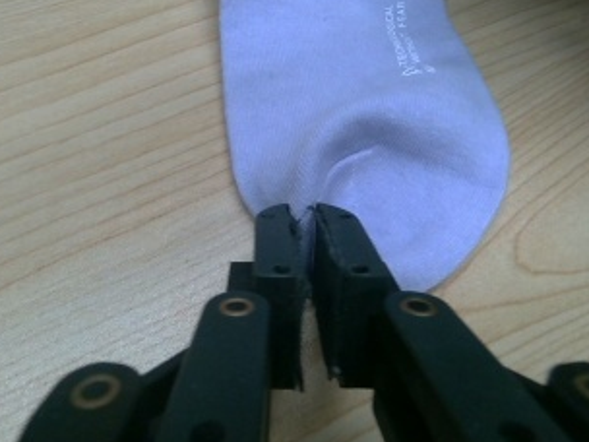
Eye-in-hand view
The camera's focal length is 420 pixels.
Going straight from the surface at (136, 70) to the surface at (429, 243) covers 11 centimeters.
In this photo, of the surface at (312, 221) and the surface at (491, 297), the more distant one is the surface at (491, 297).
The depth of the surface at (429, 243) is 10 centimeters.
